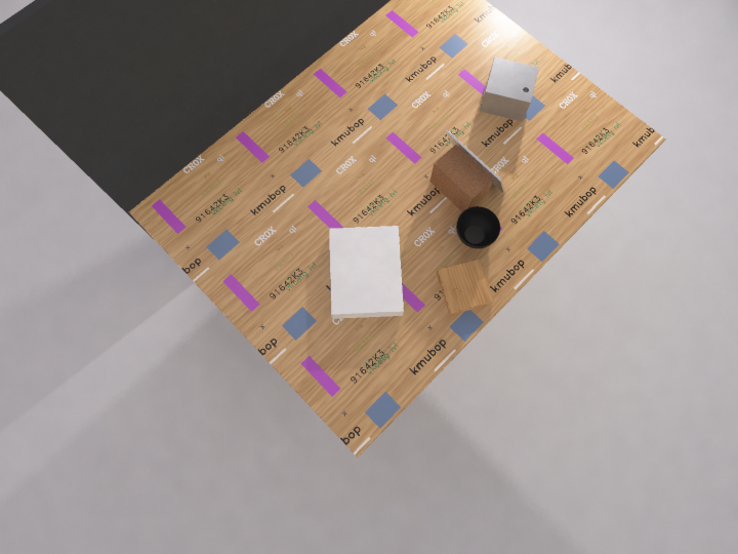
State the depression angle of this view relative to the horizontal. 73°
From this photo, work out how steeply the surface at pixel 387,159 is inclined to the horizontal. 0°
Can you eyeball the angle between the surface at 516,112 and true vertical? 0°
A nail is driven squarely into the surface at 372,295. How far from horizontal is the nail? 90°
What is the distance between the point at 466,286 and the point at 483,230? 6 inches
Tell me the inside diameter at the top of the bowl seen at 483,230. 4 inches
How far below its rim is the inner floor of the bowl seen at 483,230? 2 inches
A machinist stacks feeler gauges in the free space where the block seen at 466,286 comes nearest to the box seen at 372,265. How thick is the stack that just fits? 3 inches
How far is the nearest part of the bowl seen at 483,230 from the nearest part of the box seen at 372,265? 5 inches
